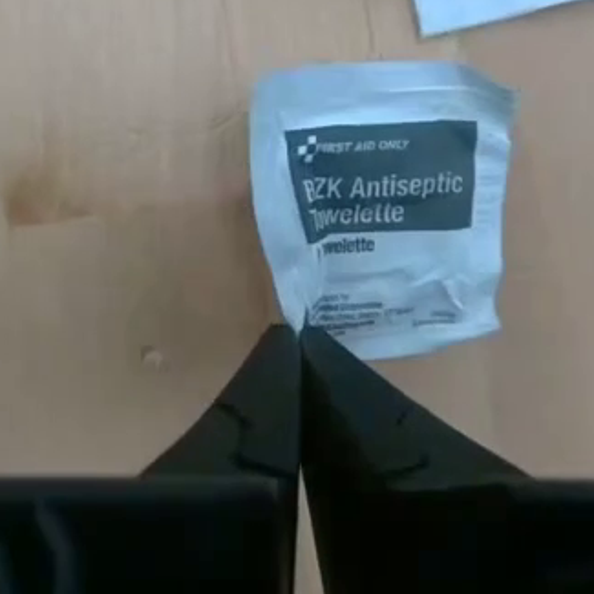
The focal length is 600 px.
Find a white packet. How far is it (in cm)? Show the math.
Pixel: (379, 136)
Opposite edges: (382, 63), (382, 357)
Size in pixels = 357 - 63 = 294 px
Real size ≈ 5.7 cm
Distance from the camera = focal length · real size / size in pixels = 600 · 5.7 / 294 = 11.6 cm
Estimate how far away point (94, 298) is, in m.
0.12
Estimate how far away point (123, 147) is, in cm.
11.2
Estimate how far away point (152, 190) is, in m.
0.11
